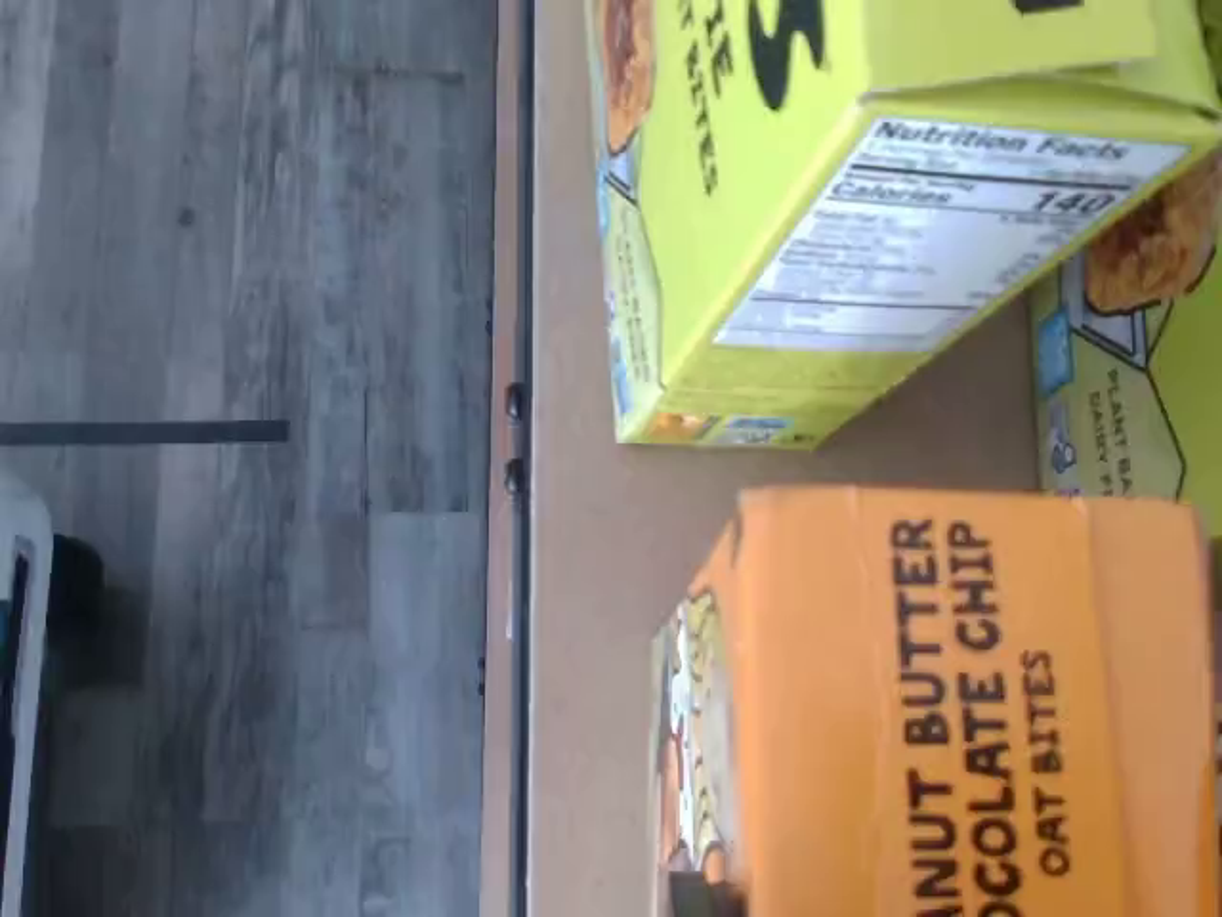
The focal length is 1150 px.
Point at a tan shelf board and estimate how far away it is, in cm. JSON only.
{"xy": [575, 575], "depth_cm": 26.3}
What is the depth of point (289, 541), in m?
0.96
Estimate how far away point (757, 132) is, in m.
0.16
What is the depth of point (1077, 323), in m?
0.27
